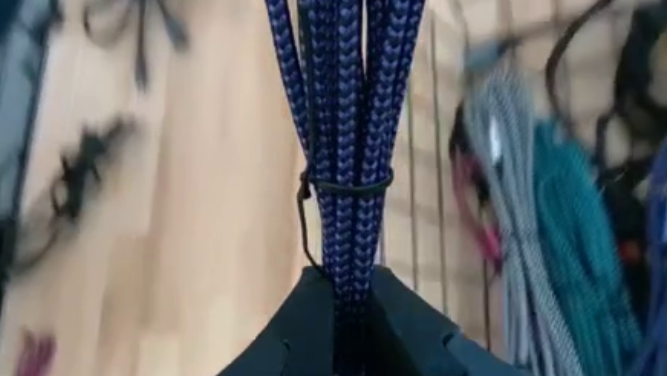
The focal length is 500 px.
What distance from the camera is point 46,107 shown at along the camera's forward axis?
518mm

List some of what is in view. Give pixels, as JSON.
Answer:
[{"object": "bundled purple cable", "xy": [343, 77]}]

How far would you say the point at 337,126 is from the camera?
0.285 feet

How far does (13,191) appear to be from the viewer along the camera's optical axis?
1.675 ft

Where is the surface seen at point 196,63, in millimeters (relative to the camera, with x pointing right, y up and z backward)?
(-120, 108, -428)

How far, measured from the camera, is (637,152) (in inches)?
10.49

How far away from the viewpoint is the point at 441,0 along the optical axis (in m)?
0.336

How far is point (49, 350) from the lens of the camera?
0.432 meters

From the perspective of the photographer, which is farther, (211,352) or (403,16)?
(211,352)

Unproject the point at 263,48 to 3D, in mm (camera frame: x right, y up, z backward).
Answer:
(-56, 111, -397)

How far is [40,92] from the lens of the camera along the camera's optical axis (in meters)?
0.529

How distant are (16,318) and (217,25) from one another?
34.4cm

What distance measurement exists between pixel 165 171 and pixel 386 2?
36.8 cm

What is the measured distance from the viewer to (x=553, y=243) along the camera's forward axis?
243 mm

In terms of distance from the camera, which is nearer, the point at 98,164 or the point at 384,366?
the point at 384,366

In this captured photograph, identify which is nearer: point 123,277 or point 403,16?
point 403,16

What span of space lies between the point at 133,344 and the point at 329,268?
0.355 meters

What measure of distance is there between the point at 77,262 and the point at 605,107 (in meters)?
0.431
